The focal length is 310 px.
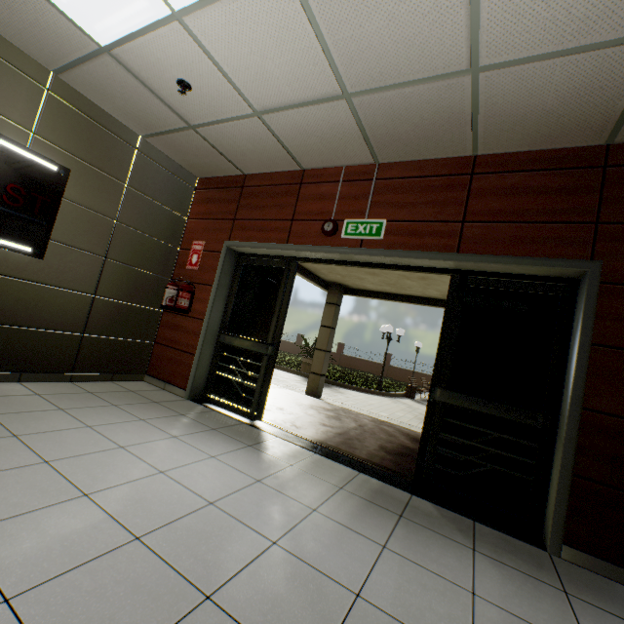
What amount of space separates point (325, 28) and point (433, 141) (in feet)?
4.67

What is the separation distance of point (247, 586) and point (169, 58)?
3847mm

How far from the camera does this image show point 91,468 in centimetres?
208

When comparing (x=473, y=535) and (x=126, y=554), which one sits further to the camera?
(x=473, y=535)

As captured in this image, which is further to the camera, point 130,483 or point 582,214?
point 582,214

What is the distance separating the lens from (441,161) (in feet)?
10.7

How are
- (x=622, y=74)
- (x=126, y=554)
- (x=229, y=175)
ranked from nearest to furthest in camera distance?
(x=126, y=554) < (x=622, y=74) < (x=229, y=175)

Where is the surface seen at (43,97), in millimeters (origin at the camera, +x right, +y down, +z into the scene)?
(-2811, -2250, 3266)

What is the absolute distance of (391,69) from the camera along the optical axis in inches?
93.7

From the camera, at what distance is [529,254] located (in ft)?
9.00

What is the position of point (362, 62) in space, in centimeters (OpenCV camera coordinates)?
(38, -190, 238)

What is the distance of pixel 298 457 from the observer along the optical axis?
10.1 ft

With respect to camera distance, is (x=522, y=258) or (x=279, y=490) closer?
(x=279, y=490)

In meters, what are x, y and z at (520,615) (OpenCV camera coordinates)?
(1.08, 1.57, 1.62)

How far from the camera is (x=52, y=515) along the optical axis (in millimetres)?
1582

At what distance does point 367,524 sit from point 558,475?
60.3 inches

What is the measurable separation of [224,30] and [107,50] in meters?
1.30

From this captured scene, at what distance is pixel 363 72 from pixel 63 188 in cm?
338

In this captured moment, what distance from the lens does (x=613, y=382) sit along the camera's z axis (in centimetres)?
234

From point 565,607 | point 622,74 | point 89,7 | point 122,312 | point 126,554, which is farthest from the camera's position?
point 122,312

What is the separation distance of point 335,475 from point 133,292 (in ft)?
11.8

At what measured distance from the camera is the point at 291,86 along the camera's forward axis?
275 cm

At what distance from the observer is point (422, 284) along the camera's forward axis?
7859mm
